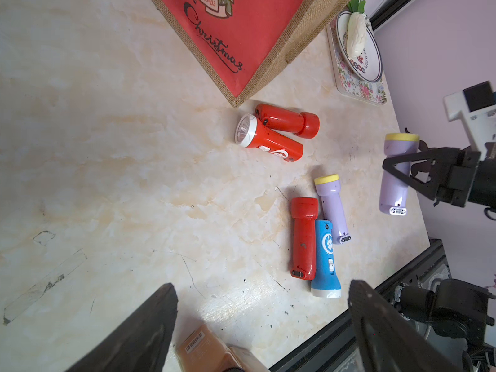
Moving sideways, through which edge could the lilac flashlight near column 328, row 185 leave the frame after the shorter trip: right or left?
right
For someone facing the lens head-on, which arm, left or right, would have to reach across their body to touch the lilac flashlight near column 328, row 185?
right
